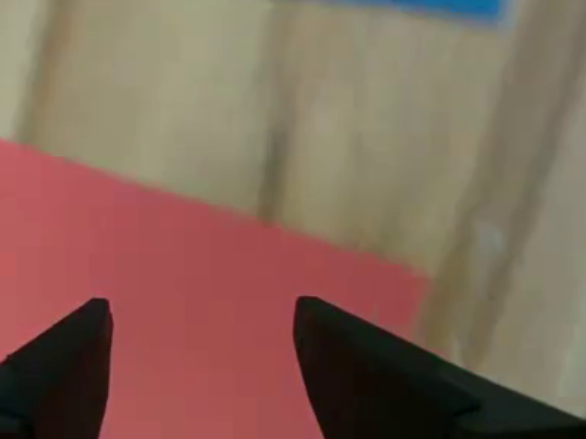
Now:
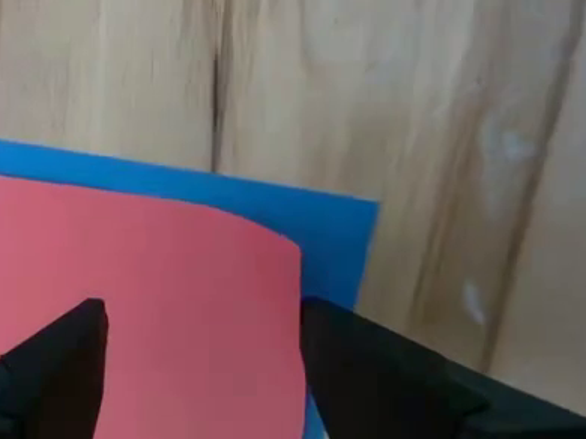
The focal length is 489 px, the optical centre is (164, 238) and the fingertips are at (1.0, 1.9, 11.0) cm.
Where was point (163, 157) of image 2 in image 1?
[214, 201]
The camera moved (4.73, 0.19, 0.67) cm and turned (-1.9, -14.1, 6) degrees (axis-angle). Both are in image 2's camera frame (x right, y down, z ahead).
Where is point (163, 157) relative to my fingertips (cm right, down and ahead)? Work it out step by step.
Match in image 1: (214, 201)
Lens distortion: small
Without the rotation = (214, 201) rotated by (1.9, 14.1, -6) degrees = (336, 170)
Disparity in x = 336 - 163 = 173 px
Pixels from centre = 336 - 164 = 172 px
Depth = (focal length · move right - pixels from centre · move ahead) / disparity = (489 · 4.73 - 172 · 0.67) / 173 = (2312.97 - 115.24) / 173 = 2197.73 / 173 = 12.7 cm
Right of the camera = (x - centre x) · depth / focal length = (163 - 164) · 12.7 / 489 = 0.0 cm
Down from the camera = (y - centre y) · depth / focal length = (157 - 238) · 12.7 / 489 = -2.1 cm
From the fingertips = (right, down, depth) - fingertips = (0.0, -2.1, 12.7) - (1.0, 1.9, 11.0) = (-1.0, -4.0, 1.7) cm
If I closed now, would that point be between the fingertips? no
